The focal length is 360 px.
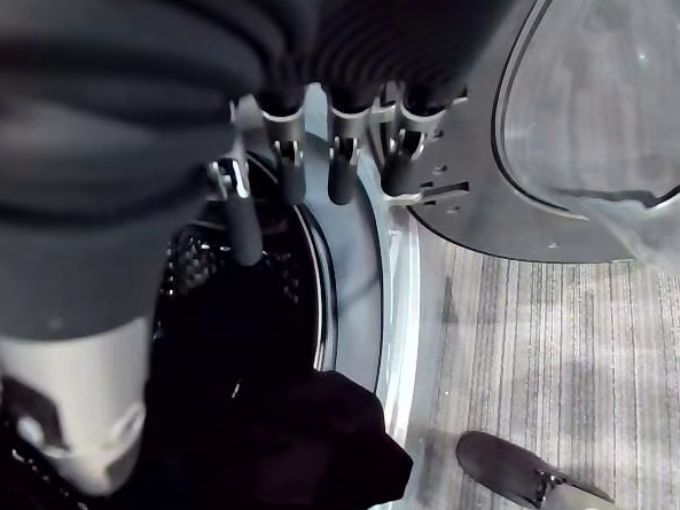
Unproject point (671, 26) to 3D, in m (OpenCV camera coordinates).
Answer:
(0.135, -0.093, 0.150)

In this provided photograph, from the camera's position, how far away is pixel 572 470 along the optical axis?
1.602 ft

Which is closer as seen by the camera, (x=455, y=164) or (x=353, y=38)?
(x=353, y=38)

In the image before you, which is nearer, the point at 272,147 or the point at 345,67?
the point at 345,67

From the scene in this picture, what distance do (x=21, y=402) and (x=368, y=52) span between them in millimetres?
94

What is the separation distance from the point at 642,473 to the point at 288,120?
2.076 feet

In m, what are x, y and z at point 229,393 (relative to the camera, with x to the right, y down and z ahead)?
(-0.075, 0.094, 0.239)

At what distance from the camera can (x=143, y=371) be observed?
78 millimetres

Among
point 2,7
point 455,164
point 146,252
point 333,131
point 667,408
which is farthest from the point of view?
point 667,408

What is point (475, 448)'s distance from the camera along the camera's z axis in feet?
1.634

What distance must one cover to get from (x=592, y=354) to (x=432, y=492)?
312 mm

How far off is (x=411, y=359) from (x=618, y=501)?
397mm

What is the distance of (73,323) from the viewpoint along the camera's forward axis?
0.063 metres

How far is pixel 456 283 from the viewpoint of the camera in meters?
0.626

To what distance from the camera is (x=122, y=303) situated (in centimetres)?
6.8

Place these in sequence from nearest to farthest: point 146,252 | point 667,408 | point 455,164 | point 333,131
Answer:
point 146,252 → point 333,131 → point 455,164 → point 667,408

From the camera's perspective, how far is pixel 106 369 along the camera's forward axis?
0.225 ft

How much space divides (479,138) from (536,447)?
1.634ft

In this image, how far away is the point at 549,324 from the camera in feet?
1.834

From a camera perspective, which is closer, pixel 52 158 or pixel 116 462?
pixel 52 158

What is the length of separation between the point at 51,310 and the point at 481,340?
60.3 cm

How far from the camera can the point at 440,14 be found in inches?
2.59

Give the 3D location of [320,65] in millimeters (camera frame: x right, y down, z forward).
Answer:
(-4, -38, 74)
